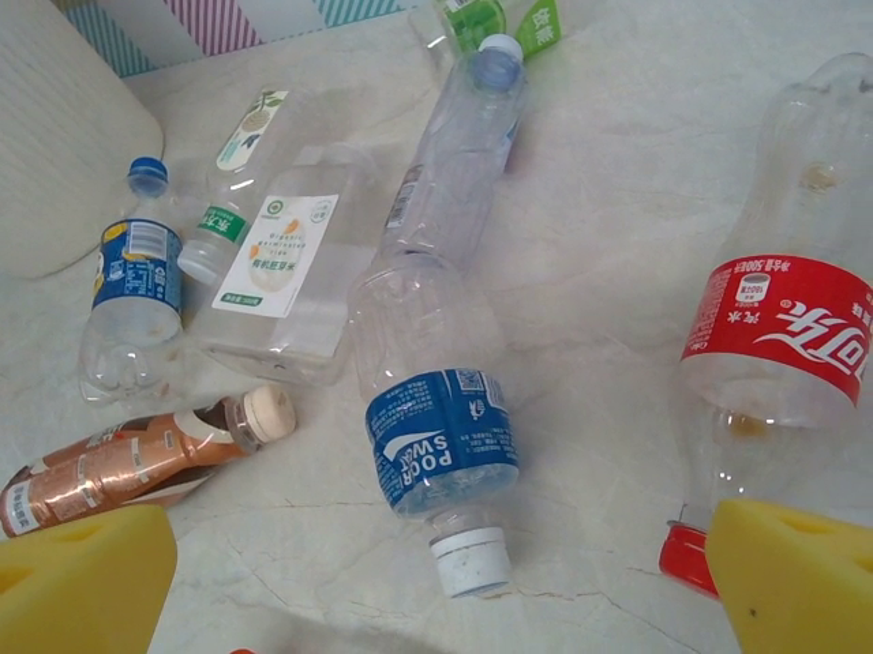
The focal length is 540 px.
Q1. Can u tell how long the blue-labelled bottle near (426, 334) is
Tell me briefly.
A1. 7 in end to end.

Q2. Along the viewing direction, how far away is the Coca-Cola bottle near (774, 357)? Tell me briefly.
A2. Depth: 7 in.

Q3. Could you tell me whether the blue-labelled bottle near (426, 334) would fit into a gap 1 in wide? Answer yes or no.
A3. no

